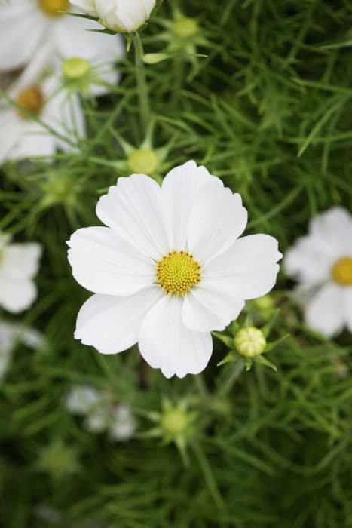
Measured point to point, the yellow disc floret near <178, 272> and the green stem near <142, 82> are 76mm apart.
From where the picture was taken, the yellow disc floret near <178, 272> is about 361mm away.
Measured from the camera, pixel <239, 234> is 339mm away.
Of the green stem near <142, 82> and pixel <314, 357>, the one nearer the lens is the green stem near <142, 82>.
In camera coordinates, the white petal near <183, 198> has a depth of 356mm.
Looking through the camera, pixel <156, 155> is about 396mm away.
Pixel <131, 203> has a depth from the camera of 354mm.
